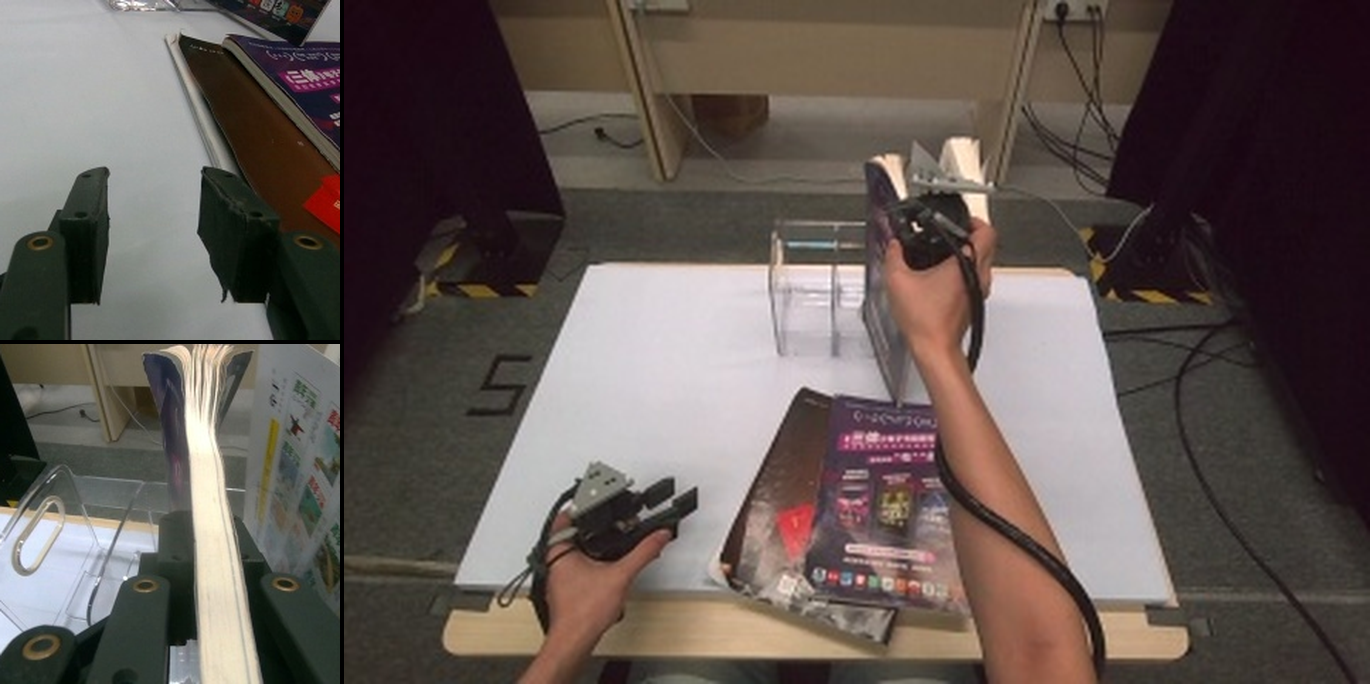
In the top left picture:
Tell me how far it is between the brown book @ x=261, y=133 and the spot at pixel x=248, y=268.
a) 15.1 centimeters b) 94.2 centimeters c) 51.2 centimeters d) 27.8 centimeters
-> a)
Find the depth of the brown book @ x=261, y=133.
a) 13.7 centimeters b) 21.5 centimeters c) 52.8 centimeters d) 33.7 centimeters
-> b)
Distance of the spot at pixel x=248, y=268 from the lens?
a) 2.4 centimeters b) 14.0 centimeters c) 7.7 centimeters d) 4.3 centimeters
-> c)
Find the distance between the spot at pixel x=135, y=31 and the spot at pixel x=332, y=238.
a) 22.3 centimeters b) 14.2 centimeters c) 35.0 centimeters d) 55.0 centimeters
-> a)
